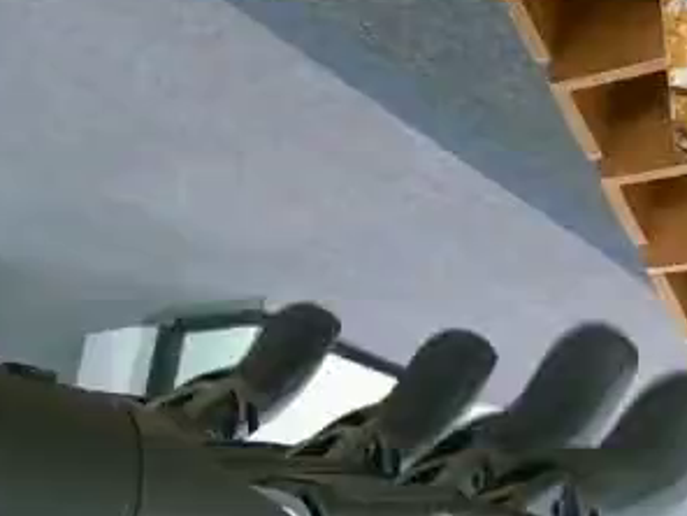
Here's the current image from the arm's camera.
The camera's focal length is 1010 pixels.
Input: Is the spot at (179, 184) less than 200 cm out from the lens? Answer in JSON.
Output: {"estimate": false}
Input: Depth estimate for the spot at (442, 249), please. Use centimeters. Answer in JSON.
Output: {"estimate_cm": 258.5}
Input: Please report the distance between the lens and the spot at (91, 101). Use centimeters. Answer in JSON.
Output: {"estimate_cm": 212.0}
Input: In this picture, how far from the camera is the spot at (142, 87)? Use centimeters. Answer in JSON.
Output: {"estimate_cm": 202.3}
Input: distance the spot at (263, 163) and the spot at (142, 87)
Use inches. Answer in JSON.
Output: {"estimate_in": 14.0}
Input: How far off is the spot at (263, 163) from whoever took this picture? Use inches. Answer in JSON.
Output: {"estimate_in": 89.6}
